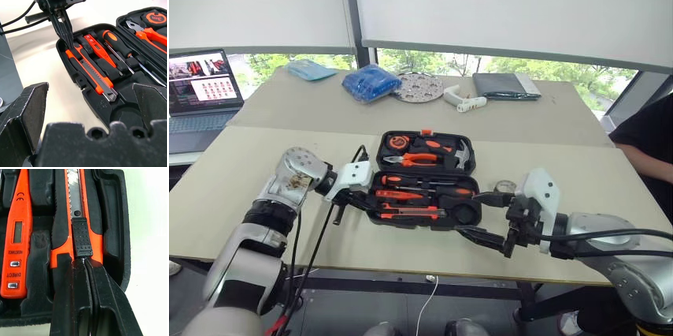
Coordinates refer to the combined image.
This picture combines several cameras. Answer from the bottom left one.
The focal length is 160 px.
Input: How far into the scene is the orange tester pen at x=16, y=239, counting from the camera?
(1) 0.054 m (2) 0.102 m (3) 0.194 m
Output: (2)
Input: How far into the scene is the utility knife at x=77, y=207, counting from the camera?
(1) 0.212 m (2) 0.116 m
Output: (2)
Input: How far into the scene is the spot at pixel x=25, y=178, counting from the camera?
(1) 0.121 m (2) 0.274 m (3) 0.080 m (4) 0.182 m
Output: (1)
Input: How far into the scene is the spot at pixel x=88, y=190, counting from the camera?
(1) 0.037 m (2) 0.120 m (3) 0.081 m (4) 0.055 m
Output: (2)
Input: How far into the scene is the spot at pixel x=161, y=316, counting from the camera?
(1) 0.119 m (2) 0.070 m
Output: (1)
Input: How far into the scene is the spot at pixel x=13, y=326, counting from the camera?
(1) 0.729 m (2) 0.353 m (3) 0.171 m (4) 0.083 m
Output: (4)
